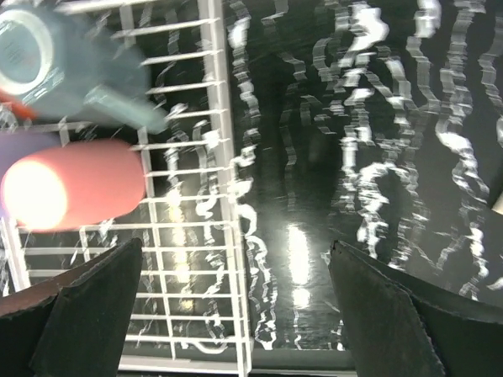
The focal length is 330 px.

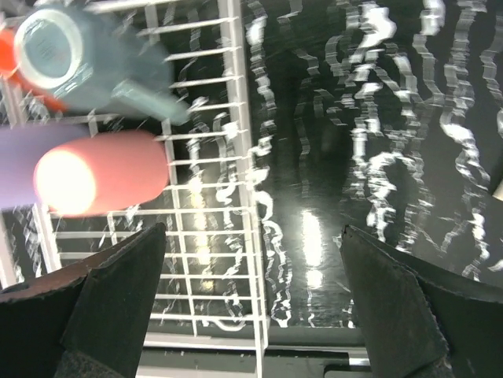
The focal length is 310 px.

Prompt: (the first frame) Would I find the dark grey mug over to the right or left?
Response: Left.

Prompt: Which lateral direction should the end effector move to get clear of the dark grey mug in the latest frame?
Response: Right.

